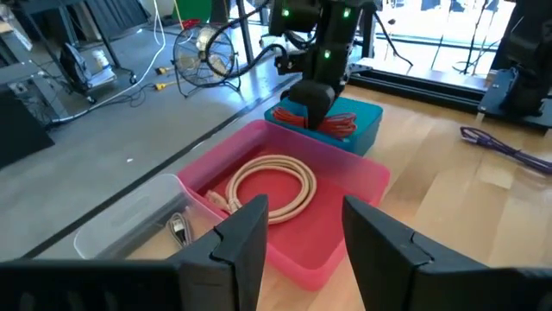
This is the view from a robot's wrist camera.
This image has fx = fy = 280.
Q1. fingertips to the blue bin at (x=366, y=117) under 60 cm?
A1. yes

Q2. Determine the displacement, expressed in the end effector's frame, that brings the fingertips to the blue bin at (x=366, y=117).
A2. 14.8 cm to the right, 4.6 cm down, 40.3 cm forward

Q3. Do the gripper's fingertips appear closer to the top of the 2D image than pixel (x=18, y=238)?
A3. yes

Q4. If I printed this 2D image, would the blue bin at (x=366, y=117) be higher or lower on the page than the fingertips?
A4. higher

